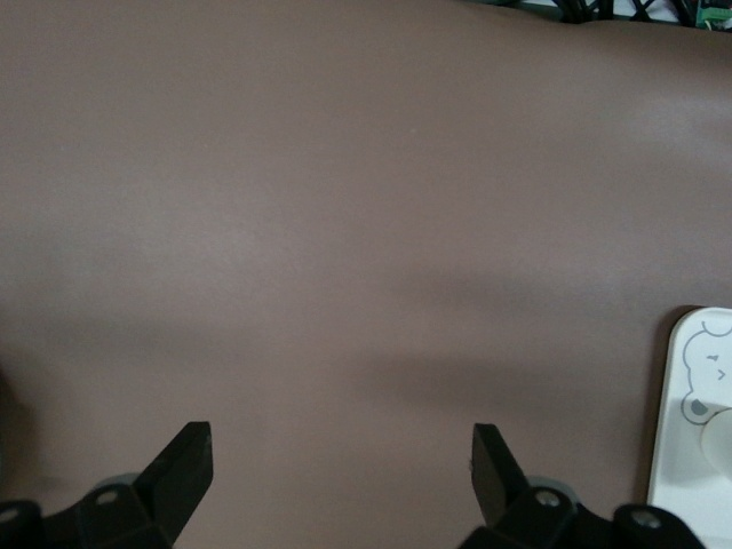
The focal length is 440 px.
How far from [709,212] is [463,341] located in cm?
24.2

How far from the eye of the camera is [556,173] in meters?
0.380

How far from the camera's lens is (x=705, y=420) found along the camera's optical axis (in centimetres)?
38.3

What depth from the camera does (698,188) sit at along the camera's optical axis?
0.381 m

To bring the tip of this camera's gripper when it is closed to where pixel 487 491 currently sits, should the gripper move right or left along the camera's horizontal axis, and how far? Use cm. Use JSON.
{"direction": "right", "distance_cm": 4.5}

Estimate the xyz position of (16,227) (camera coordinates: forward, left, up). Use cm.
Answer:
(37.6, 30.2, 4.5)

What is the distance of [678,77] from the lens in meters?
0.379

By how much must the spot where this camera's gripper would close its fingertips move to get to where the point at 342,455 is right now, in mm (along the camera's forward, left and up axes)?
(220, 13, -91)

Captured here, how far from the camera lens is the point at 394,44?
14.79 inches

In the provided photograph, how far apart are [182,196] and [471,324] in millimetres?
271

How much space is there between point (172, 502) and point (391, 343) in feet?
0.888

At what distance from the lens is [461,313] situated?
38.2cm

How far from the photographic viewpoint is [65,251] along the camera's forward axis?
0.377m

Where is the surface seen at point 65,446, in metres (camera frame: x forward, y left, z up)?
(0.382, 0.264, -0.145)

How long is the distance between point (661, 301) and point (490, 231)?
16.3cm

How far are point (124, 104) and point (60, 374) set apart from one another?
0.783ft

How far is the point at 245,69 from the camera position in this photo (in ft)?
1.230

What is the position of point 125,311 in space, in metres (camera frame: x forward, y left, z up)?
(0.379, 0.210, -0.028)

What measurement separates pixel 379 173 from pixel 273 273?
124 millimetres

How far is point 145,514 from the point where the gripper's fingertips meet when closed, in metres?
0.079

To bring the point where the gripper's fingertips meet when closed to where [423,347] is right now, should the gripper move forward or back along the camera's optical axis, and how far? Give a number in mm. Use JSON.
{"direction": "forward", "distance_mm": 218}

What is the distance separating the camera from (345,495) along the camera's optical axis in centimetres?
38.5
